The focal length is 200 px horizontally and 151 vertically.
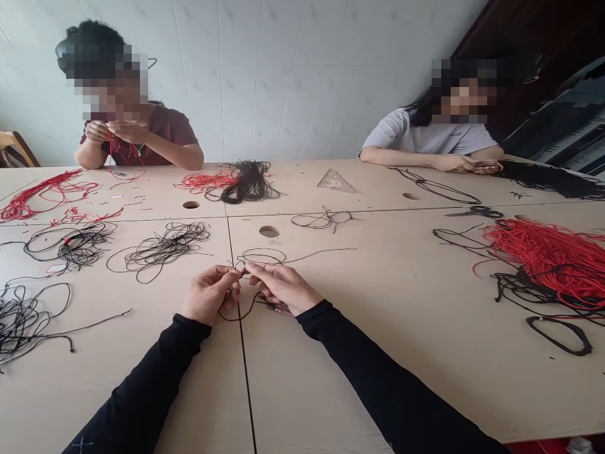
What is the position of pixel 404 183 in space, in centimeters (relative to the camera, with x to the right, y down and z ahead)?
(33.7, -20.6, 87.8)

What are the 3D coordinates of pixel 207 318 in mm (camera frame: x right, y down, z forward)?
(-125, 167, 244)

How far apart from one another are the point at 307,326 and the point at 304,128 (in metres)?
1.98

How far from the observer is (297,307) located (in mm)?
282

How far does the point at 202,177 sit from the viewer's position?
0.68 metres

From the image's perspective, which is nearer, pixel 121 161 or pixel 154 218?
pixel 154 218

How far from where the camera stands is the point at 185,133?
690 millimetres

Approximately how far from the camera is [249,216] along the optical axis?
533 mm

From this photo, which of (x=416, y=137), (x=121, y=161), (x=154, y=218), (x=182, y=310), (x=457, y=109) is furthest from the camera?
(x=416, y=137)

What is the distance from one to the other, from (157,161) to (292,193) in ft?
1.89

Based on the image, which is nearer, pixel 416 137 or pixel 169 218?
pixel 169 218

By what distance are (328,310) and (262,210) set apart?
0.38 metres

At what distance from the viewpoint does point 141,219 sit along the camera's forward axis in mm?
428

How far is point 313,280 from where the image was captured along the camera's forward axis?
391mm

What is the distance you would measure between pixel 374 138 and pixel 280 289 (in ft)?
3.45

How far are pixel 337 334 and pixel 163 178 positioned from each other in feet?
2.52

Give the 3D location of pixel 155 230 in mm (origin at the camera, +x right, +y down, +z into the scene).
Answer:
(-352, 11, 405)

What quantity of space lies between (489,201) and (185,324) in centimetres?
96.5

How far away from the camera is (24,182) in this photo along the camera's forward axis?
0.43 meters

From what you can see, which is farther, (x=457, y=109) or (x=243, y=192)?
(x=457, y=109)

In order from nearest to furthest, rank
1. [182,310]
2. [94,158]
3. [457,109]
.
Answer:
1. [182,310]
2. [94,158]
3. [457,109]

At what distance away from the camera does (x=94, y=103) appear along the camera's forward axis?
2.102ft

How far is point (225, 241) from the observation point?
17.02 inches
